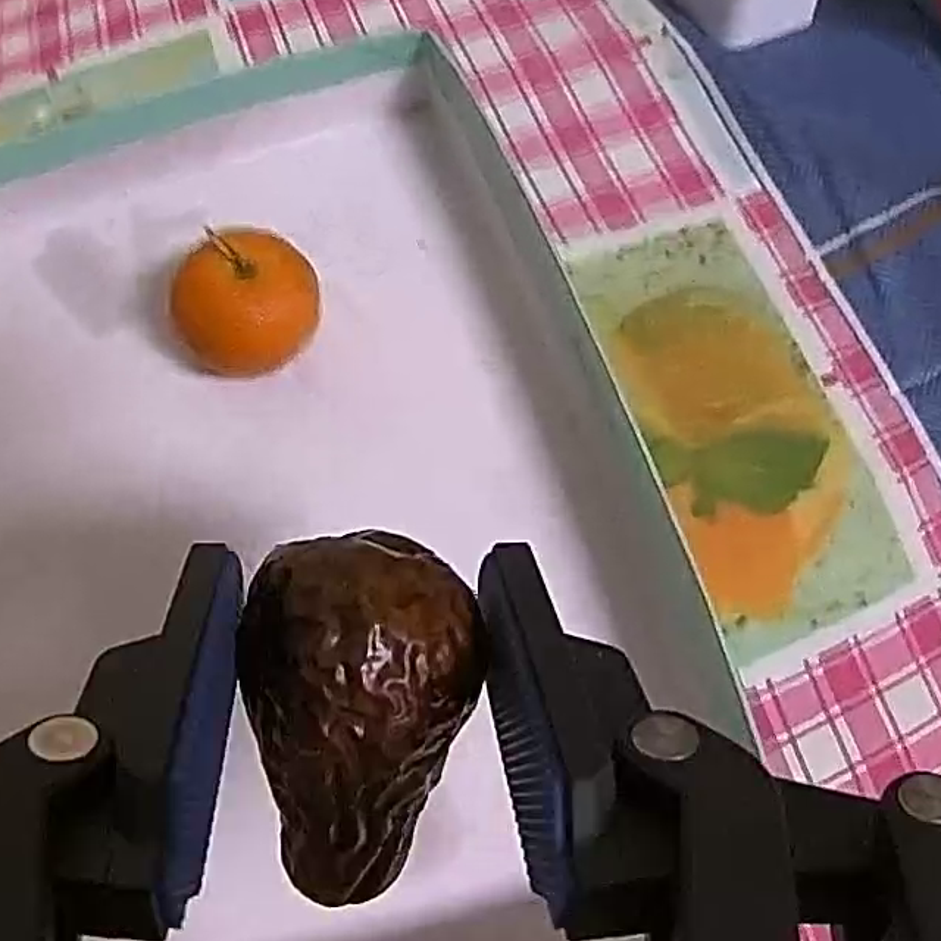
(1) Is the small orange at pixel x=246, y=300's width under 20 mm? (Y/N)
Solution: N
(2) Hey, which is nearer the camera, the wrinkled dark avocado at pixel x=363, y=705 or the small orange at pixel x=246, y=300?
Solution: It's the wrinkled dark avocado.
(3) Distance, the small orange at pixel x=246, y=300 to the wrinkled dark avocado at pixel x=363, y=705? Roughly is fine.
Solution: approx 119 mm
